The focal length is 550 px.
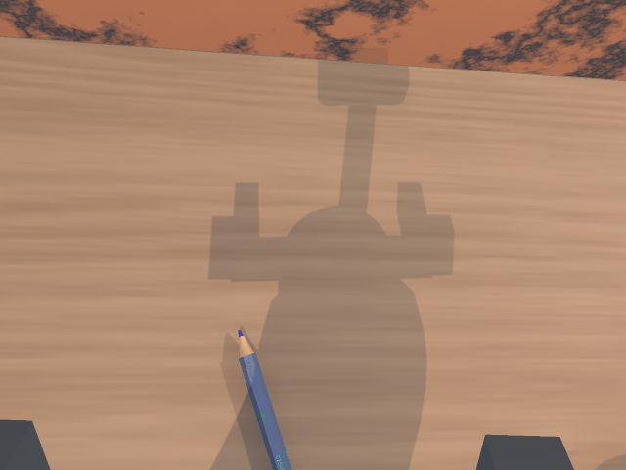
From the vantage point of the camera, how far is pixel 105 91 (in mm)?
354

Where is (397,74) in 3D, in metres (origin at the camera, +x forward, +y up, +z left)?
(0.384, 0.112, -0.059)

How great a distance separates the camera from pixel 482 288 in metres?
0.361

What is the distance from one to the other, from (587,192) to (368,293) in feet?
0.572

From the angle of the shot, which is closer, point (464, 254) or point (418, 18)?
point (464, 254)

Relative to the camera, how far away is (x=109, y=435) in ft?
1.027

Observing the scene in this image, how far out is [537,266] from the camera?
36.9 centimetres

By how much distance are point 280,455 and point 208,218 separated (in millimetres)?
147

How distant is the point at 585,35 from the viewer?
2.715 ft

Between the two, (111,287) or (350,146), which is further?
(350,146)

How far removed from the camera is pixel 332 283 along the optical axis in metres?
0.348

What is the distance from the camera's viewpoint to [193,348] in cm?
32.9

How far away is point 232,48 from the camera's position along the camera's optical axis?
2.835 ft

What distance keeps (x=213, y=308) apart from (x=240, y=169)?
90 mm

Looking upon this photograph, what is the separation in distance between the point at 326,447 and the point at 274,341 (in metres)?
0.070

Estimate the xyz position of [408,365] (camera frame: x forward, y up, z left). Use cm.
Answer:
(34.4, -8.2, -6.0)

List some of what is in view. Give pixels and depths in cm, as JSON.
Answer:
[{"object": "pencil", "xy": [262, 406], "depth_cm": 31.8}]
